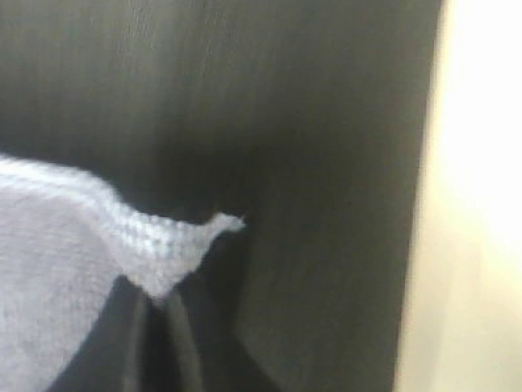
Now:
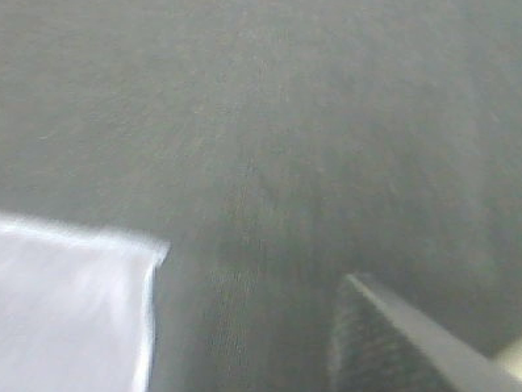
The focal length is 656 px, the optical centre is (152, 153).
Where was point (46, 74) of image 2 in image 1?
out of view
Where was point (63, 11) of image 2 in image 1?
out of view
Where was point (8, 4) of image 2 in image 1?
out of view
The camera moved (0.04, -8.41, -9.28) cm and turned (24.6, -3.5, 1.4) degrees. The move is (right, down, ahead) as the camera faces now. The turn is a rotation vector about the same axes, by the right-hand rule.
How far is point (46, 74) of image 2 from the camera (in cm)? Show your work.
In image 1: out of view, so can't triangulate
Depth by eye: about 38.0 cm
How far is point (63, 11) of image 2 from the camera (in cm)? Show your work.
In image 1: out of view, so can't triangulate
Depth by eye: about 40.6 cm
